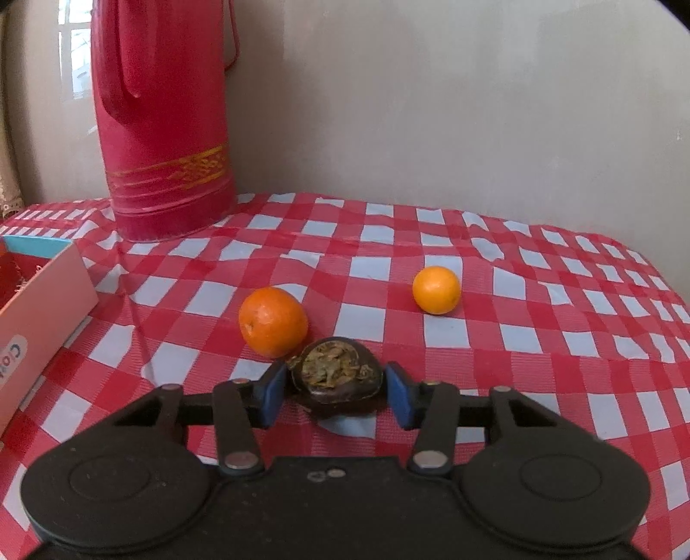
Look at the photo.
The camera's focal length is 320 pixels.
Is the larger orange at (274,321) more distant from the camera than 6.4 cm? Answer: Yes.
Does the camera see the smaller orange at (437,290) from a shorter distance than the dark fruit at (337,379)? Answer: No.
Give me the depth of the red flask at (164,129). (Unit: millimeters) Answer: 229 mm.
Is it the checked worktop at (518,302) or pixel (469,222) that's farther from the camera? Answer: Pixel (469,222).
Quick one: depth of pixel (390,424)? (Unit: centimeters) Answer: 14.6 cm.
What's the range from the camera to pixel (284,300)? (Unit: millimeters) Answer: 167 mm.
